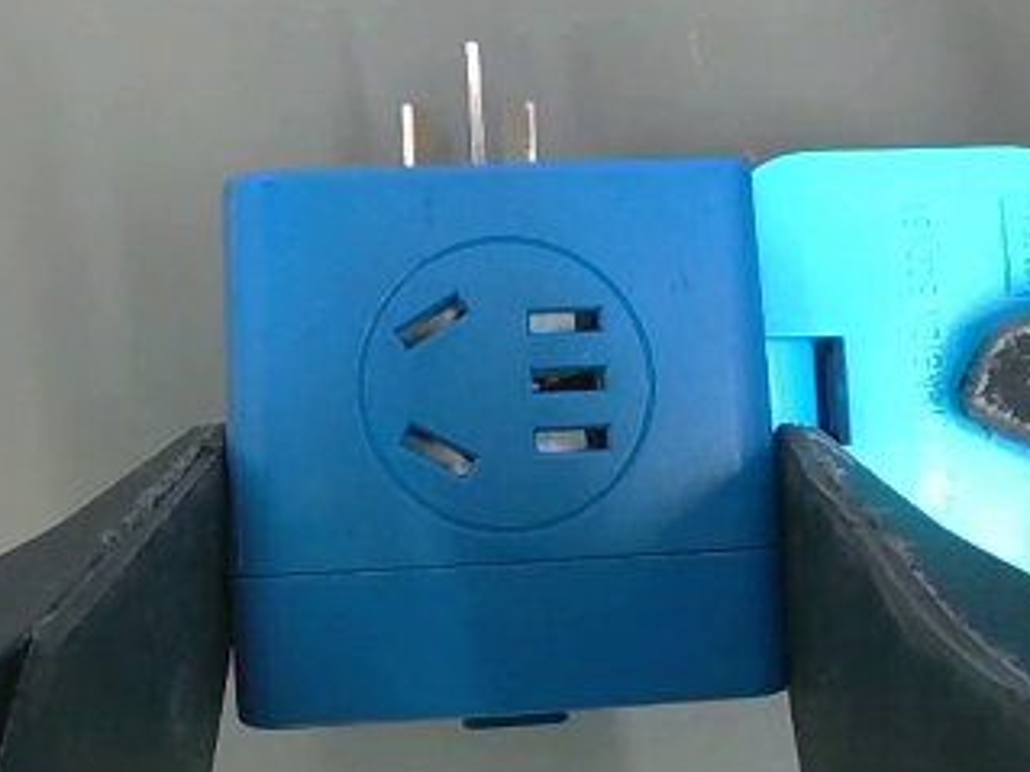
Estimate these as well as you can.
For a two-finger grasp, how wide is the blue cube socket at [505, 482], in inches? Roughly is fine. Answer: Approximately 2 inches
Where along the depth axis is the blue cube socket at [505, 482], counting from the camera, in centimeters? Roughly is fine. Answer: Approximately 13 centimeters
